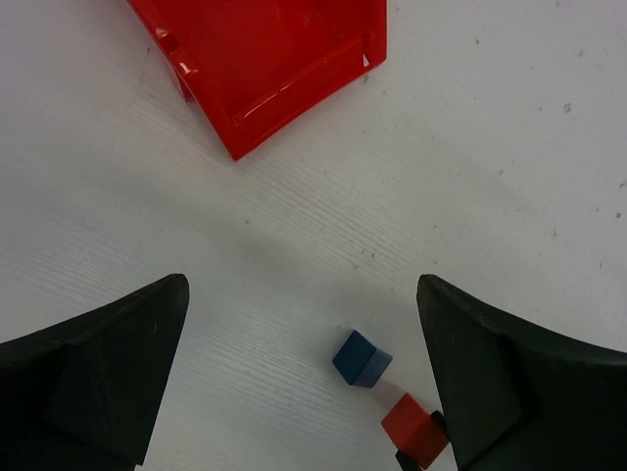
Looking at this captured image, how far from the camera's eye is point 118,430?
0.099m

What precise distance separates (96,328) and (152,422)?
4.6cm

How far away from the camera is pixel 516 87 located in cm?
30.0

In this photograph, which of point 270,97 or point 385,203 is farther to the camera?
point 385,203

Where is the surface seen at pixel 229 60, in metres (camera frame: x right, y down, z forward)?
(-0.058, -0.115, 0.245)

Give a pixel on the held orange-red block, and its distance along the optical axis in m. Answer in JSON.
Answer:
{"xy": [416, 430], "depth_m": 0.261}

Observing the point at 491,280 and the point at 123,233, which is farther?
the point at 491,280

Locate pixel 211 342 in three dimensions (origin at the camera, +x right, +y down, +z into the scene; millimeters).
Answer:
(-74, 71, 259)

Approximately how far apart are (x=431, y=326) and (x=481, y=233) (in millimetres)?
195

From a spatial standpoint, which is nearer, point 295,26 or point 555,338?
point 555,338

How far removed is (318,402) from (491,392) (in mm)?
215

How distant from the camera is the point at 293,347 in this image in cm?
27.4

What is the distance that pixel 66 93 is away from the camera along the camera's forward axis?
22.6 cm

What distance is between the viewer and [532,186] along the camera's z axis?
31.1cm

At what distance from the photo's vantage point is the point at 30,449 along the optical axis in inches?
2.83

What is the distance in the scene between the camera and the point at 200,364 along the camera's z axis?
0.849 ft

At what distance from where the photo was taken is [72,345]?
0.081m

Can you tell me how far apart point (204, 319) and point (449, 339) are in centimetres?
18.5

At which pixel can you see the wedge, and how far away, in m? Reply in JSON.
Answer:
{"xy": [361, 358], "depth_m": 0.252}

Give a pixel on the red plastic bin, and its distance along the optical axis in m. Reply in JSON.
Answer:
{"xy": [279, 69], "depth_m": 0.253}
